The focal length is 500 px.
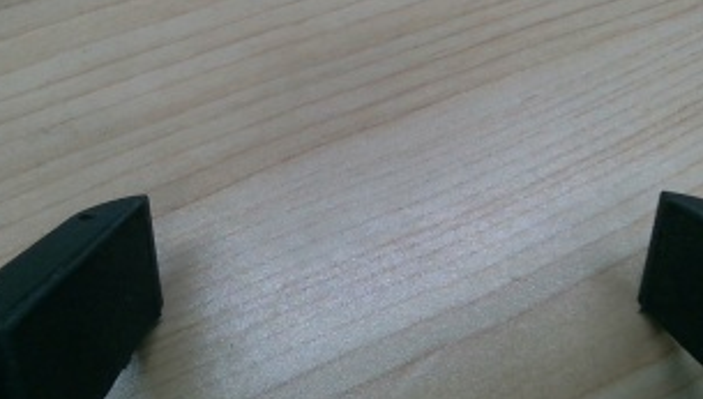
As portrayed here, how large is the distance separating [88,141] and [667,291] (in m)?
0.099

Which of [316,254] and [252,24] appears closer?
[316,254]

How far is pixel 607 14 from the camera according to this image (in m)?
0.107

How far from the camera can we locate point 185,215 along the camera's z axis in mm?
87

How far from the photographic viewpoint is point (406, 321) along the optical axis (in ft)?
0.262

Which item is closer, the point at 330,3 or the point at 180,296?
the point at 180,296

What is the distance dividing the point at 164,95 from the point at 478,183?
62 mm

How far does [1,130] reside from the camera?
9.4 cm

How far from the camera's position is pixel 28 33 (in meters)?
0.104

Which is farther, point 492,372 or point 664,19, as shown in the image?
point 664,19

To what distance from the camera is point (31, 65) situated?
10.0 centimetres

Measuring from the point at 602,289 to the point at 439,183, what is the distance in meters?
0.032

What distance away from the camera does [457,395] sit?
0.076m

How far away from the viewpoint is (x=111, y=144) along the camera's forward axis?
0.093 metres

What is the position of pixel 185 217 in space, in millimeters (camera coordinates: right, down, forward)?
(-29, 3, 87)

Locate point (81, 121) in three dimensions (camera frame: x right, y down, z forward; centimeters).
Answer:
(-5.2, -1.5, 9.5)

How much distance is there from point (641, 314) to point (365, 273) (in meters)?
0.045

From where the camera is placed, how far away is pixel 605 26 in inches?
4.16

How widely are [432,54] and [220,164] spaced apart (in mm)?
48

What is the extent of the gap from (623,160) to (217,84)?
3.10 inches

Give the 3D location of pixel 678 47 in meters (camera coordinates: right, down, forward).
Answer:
(0.068, -0.032, 0.104)
